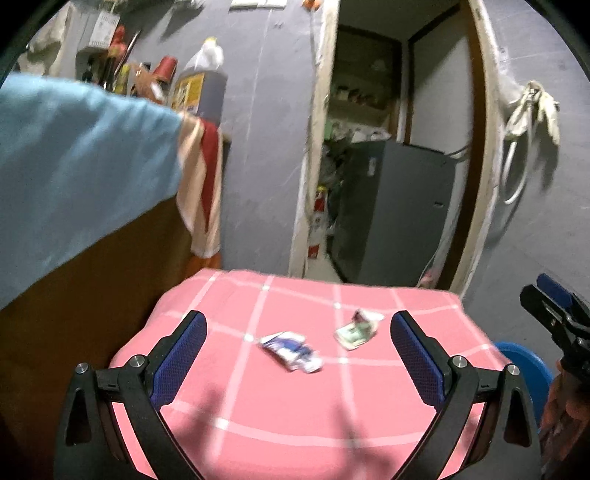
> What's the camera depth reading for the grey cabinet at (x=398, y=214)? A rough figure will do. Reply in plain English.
The grey cabinet at (x=398, y=214) sits about 103 cm away.
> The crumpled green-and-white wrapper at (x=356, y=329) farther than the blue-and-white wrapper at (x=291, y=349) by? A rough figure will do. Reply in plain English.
The crumpled green-and-white wrapper at (x=356, y=329) sits 7 cm further back.
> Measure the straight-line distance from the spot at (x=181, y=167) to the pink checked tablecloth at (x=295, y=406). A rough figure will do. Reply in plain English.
The distance is about 33 cm.
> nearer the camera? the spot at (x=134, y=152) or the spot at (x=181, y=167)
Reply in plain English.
Going with the spot at (x=134, y=152).
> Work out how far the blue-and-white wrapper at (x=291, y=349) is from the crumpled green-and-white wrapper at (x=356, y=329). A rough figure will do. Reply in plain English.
I get 11 cm.
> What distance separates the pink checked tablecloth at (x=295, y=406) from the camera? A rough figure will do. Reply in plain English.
It's about 16 cm away.
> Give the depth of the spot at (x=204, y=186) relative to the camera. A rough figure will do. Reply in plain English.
About 39 cm from the camera.
